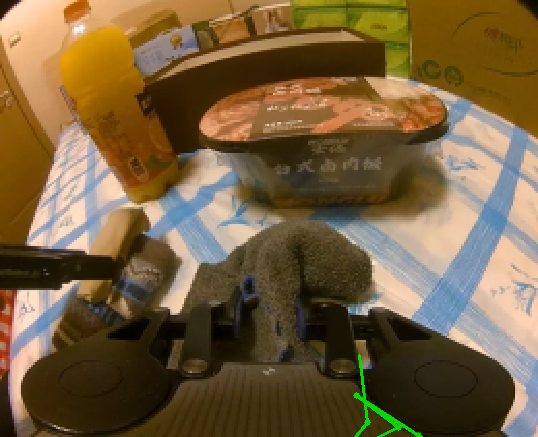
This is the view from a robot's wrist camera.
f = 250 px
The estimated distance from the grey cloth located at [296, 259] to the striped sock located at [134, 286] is 136 mm.
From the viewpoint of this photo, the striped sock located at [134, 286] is 178 mm away.
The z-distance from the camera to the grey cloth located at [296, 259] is 124 mm.
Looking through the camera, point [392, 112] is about 149 mm away.
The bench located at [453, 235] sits 170 mm from the camera.
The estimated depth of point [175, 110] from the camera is 289 mm.
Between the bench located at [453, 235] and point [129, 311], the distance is 269 mm.
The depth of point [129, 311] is 165 mm.
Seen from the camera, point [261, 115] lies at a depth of 174 mm.
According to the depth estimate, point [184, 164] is 327 mm from the camera.
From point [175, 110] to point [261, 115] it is 180 mm.
